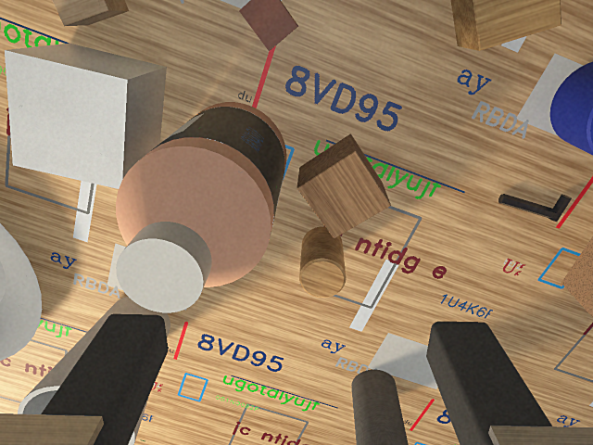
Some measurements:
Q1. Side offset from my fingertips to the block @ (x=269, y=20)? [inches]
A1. left by 0.7

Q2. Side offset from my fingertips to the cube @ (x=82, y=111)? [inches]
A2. left by 4.2

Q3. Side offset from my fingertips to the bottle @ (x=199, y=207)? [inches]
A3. left by 1.5

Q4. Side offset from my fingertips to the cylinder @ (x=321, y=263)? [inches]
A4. right by 0.5

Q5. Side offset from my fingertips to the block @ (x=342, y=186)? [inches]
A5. right by 0.9

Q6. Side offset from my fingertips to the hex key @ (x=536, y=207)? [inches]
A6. right by 5.9

